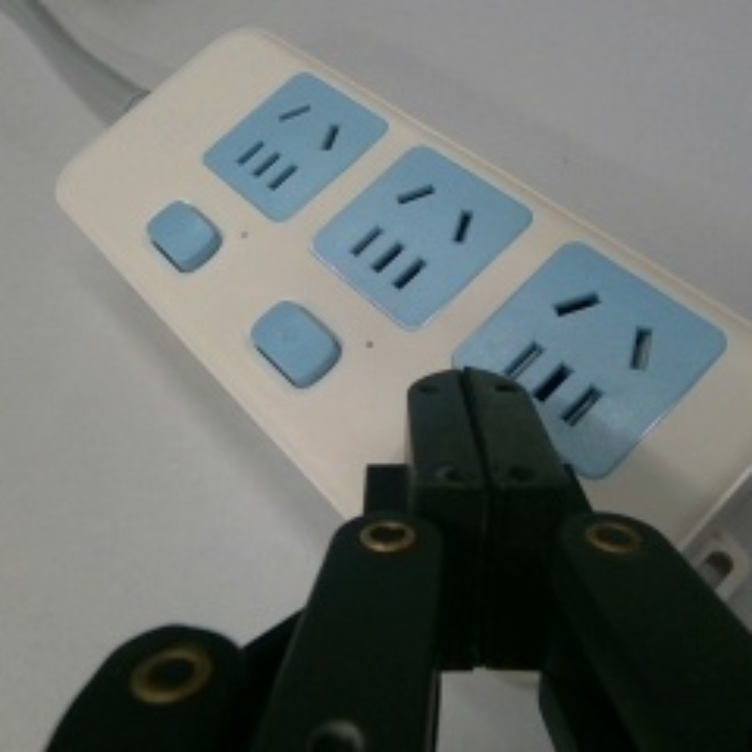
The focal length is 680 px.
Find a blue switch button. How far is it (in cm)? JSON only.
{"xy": [296, 343], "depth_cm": 12.9}
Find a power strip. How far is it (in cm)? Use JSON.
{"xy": [343, 258], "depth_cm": 13.6}
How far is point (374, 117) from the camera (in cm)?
15.2
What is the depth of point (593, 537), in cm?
7.0
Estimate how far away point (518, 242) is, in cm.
12.9
